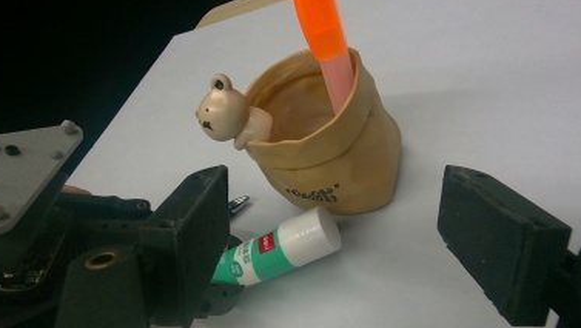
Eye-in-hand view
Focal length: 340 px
<question>Depth of the pen holder at (329, 148) from the viewer in centimeters?</question>
<answer>Around 15.2cm</answer>
<question>I'm wondering how far the spot at pixel (116, 224) is from the pen holder at (329, 148). Report lengths in centimeters.</question>
<answer>Around 13.0cm</answer>
<question>How far does the spot at pixel (218, 231) lie from the point of view of this shot in centimeters?</question>
<answer>Around 8.9cm</answer>
<question>Need depth of the spot at pixel (17, 199) from the camera. Report lengths in centimeters.</question>
<answer>Around 13.2cm</answer>
<question>Which is closer: the spot at pixel (308, 74), the spot at pixel (322, 164)?</question>
<answer>The spot at pixel (322, 164)</answer>
<question>Estimate the camera's range to the spot at pixel (554, 40). Report lengths in centimeters.</question>
<answer>Around 19.1cm</answer>
<question>Looking at this photo, what's the depth of the spot at pixel (572, 224) in centimeters?</question>
<answer>Around 13.9cm</answer>
<question>Please tell me the depth of the spot at pixel (116, 224) as seen from the camera. Report lengths in centimeters.</question>
<answer>Around 19.3cm</answer>
